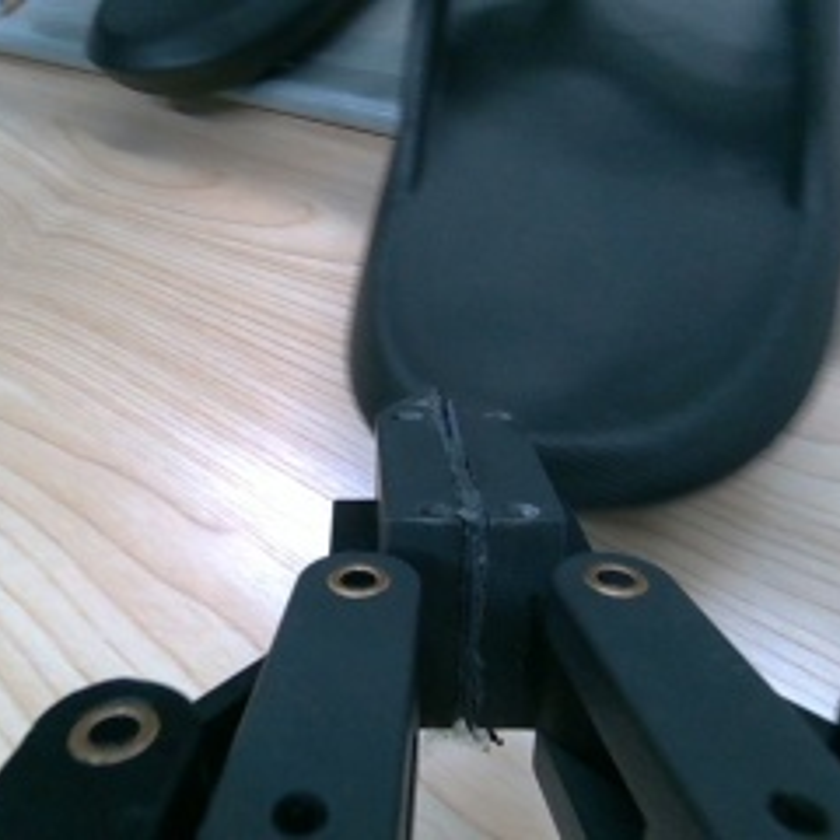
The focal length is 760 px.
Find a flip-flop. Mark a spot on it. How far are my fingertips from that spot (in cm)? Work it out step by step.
Where the fingertips would meet: pixel (440, 463), depth ≈ 11.2 cm
Flip-flop: pixel (183, 47), depth ≈ 24.1 cm
Forward = object depth - fingertip depth = 24.1 - 11.2 = 12.9 cm
Right of the fingertips ≈ -7.1 cm
Down from the fingertips ≈ -12.5 cm
Total distance = sqrt(forward^2 + right^2 + down^2) = sqrt(12.9^2 + (-7.1)^2 + (-12.5)^2) = 19.3 cm
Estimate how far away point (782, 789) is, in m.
0.049
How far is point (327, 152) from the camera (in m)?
0.249
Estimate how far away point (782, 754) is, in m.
0.052
